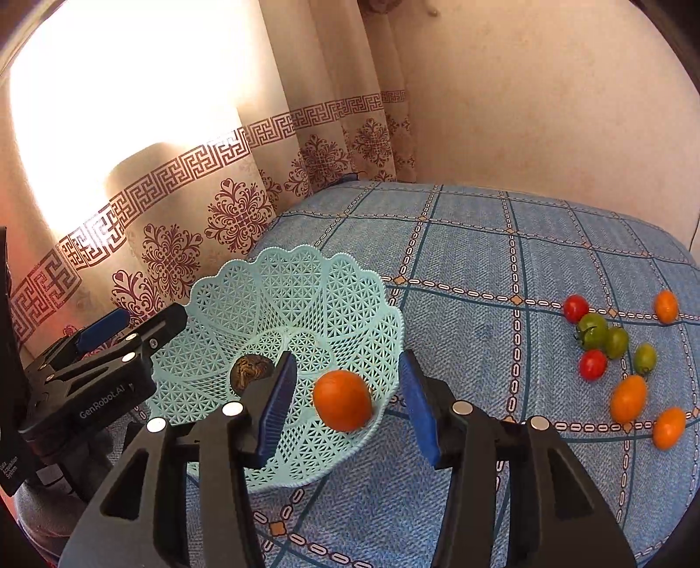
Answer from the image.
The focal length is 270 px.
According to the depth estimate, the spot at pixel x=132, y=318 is 250 millimeters from the camera.
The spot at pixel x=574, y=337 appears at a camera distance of 176 millimeters.
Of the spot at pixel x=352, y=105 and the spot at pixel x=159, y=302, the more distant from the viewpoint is the spot at pixel x=352, y=105.
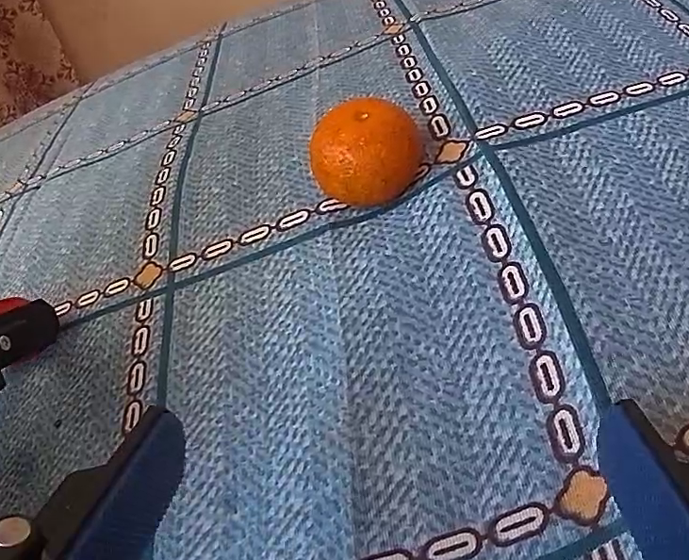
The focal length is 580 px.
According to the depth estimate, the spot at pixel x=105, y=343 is 204 millimeters from the camera.
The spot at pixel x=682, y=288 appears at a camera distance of 134 millimeters.
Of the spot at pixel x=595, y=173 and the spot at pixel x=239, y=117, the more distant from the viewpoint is the spot at pixel x=239, y=117.
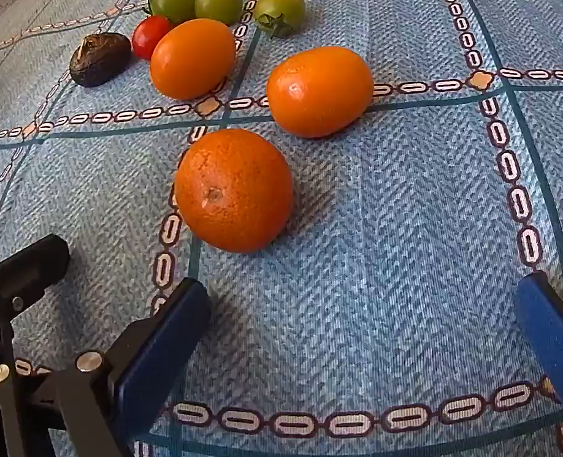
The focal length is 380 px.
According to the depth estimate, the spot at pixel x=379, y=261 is 115 millimeters from the camera.
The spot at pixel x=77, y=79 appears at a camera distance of 188 millimeters.
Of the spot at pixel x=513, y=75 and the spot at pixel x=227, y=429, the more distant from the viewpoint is the spot at pixel x=513, y=75.
